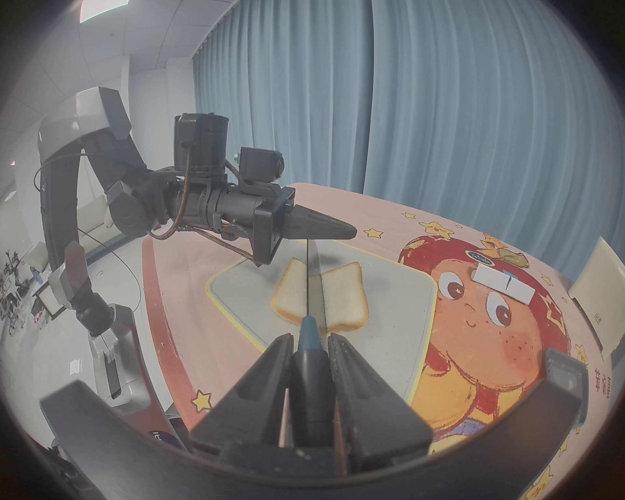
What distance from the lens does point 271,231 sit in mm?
129

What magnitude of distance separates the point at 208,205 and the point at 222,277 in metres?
0.107

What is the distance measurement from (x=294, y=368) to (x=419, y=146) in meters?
1.017

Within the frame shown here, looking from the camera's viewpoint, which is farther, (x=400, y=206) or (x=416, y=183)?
(x=416, y=183)

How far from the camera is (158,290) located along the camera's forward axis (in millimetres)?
189

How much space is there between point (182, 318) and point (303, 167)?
1325 millimetres

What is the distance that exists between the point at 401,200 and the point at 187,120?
38.85 inches

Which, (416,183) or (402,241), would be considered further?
(416,183)

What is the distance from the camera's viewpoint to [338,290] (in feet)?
0.574

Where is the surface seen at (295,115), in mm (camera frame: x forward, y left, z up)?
(1061, 127, 1018)

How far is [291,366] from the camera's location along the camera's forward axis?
74 millimetres

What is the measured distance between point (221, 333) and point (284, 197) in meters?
0.152

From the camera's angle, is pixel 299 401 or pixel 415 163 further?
pixel 415 163

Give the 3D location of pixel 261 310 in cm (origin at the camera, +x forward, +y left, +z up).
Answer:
(17.2, 5.5, -6.5)

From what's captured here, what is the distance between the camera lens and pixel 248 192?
148 millimetres

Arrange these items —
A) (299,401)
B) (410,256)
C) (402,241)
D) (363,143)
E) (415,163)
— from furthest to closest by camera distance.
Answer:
(363,143) → (415,163) → (402,241) → (410,256) → (299,401)

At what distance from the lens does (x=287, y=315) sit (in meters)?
0.149

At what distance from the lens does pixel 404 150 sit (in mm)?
730

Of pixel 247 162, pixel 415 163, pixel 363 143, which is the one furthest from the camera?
pixel 363 143

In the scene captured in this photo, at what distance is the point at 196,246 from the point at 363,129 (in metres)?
0.995

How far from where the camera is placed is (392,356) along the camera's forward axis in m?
0.126

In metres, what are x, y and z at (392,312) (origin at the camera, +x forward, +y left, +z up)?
(0.166, -0.086, -0.067)

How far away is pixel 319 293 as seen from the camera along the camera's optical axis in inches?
6.76
